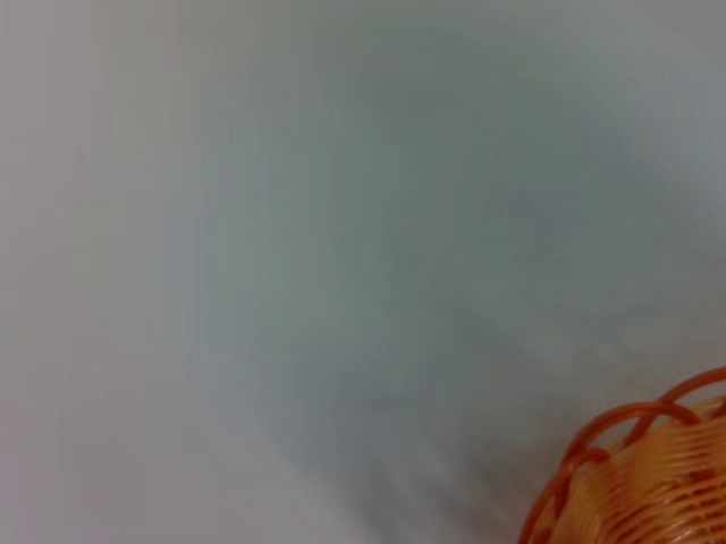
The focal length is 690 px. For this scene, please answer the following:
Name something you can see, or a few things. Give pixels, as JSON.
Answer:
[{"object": "basket", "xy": [635, 477]}]

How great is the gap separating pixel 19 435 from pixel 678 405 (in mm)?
206

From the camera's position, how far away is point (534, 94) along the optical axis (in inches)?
10.25

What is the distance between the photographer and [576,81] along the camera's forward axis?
10.34 inches

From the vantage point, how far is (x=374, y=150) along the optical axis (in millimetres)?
251

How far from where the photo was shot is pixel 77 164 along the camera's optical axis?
0.811 ft

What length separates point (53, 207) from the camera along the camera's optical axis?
242 mm

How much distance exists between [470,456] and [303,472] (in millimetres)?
52

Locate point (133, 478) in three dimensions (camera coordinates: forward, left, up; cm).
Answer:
(21.2, 6.7, -6.2)

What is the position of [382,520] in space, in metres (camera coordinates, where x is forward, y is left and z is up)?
(0.208, -0.008, -0.074)

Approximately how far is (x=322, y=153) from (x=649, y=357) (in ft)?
0.430

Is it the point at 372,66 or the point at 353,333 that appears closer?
the point at 353,333

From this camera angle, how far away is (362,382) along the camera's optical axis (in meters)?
0.223

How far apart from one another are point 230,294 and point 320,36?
0.356 feet

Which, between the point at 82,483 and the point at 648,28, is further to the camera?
the point at 648,28

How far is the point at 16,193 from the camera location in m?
0.244

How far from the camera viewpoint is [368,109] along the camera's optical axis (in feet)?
0.843

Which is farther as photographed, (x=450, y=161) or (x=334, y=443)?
(x=450, y=161)
